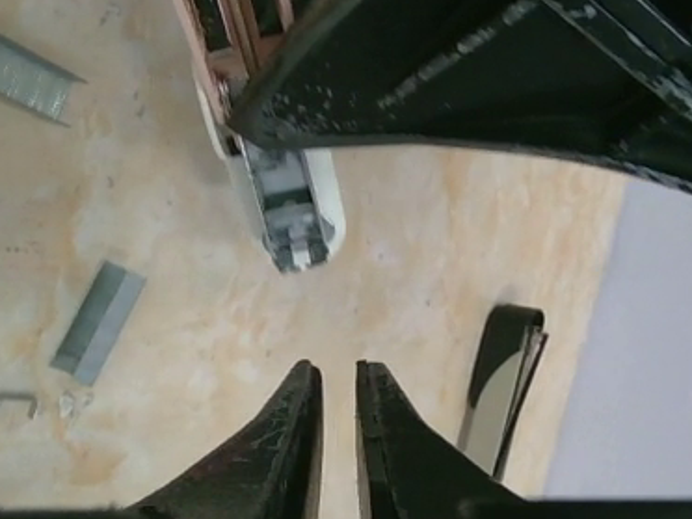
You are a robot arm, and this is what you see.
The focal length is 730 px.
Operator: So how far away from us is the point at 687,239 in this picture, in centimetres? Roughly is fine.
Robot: 52 cm.
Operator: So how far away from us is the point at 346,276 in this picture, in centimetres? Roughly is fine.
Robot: 31 cm.
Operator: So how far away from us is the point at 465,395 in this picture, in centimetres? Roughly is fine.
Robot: 43 cm.
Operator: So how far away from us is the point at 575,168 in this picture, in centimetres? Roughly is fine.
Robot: 46 cm.
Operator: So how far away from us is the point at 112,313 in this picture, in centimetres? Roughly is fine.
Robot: 21 cm.
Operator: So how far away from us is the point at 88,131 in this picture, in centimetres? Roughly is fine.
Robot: 20 cm.
